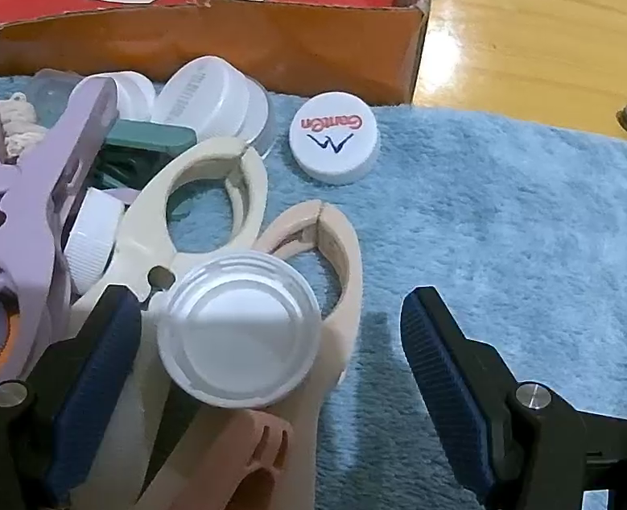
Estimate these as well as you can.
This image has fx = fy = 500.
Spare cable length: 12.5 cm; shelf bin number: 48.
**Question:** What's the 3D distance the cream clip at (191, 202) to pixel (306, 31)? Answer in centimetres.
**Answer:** approx. 7.0 centimeters

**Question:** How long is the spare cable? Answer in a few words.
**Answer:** 12.5 cm

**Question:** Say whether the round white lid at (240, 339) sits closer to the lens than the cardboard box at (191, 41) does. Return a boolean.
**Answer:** true

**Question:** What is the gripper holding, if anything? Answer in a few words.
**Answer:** Nothing; its jaws are open.

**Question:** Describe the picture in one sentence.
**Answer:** Open black gripper jaws are above a pile of plastic clips and white caps on a blue cloth, with a box behind them on a wooden surface.

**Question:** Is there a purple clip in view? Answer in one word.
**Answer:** Yes

